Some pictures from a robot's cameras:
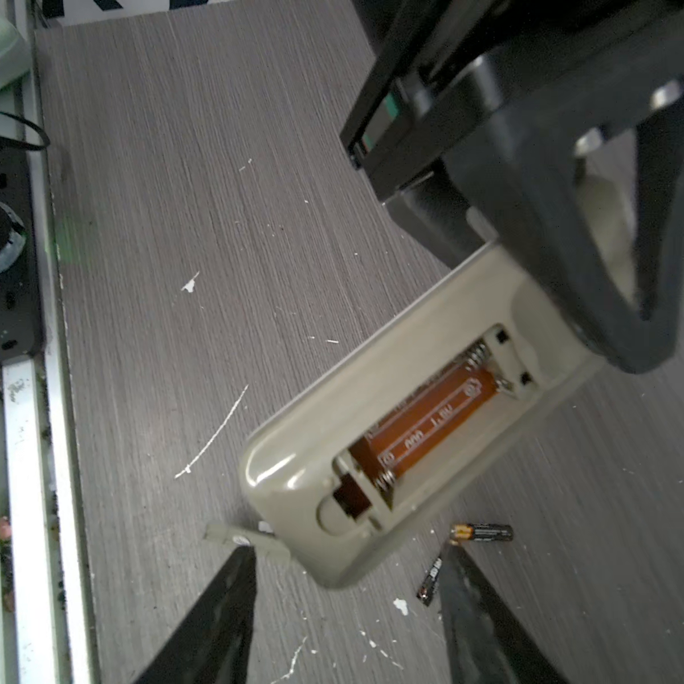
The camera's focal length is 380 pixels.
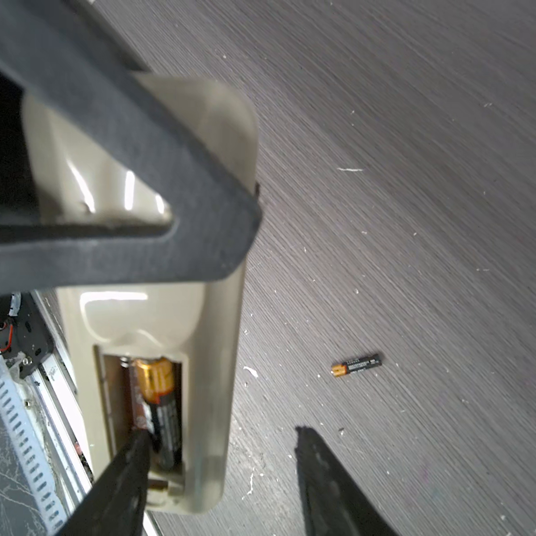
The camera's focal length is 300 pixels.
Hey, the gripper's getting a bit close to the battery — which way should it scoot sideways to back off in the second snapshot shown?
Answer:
right
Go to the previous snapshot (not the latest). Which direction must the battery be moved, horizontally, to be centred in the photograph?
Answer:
left
